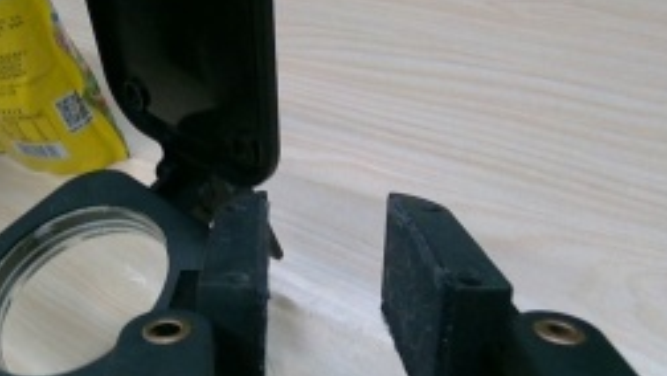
* **the spot at (506, 94) or the spot at (131, 260) in front:** the spot at (131, 260)
* **camera-to-spot at (514, 30) distance:** 353 millimeters
* **depth excess of the spot at (387, 75) over the spot at (75, 223):** 159 millimeters
* **the spot at (337, 104) depth value:** 324 millimeters
